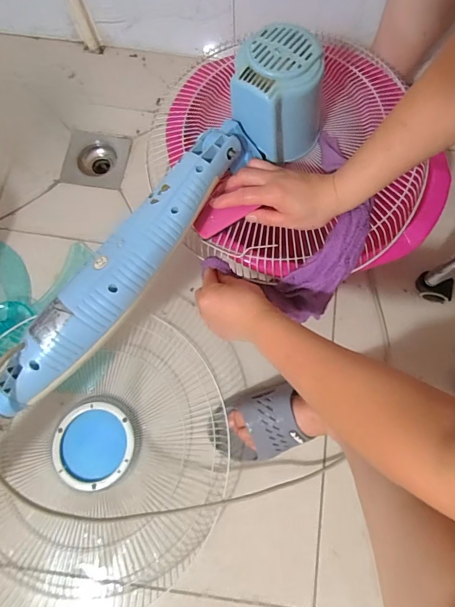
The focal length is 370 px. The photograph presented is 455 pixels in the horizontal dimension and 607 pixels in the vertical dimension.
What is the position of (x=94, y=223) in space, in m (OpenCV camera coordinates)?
(-0.254, -0.161, 0.725)

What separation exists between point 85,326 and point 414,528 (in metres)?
0.343

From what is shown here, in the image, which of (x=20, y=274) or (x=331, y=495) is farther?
(x=20, y=274)

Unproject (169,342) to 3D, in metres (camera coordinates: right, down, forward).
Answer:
(-0.095, 0.058, 0.645)

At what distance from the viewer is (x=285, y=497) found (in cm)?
59.9

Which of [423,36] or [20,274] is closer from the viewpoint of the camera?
[423,36]

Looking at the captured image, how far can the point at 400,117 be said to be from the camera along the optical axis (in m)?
0.329

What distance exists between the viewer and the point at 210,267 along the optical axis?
0.499 meters

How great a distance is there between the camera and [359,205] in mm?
424

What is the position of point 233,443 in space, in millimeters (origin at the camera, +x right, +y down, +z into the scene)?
(12, 208, 601)

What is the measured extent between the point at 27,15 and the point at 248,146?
759mm

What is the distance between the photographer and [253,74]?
361 mm

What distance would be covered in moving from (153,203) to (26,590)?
0.573 metres

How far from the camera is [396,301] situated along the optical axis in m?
0.657

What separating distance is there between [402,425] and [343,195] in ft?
0.825

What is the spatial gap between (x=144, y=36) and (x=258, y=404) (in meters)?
0.790

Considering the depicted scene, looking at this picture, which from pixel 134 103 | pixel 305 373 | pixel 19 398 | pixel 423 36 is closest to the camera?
pixel 305 373

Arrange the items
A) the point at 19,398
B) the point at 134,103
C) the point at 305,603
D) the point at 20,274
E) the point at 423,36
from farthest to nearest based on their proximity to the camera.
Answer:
the point at 134,103, the point at 20,274, the point at 305,603, the point at 423,36, the point at 19,398

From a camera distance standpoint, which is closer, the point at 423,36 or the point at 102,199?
the point at 423,36

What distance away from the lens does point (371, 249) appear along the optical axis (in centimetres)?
47.9

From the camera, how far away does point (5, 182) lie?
2.489 ft

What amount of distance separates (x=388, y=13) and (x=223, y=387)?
0.624 metres

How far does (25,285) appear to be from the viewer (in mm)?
700
